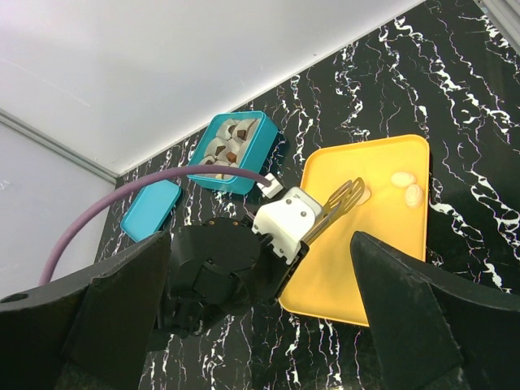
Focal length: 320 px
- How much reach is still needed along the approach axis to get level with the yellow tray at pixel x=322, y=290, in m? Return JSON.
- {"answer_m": 0.127}
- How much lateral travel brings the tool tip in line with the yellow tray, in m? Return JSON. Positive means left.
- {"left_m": -0.094}
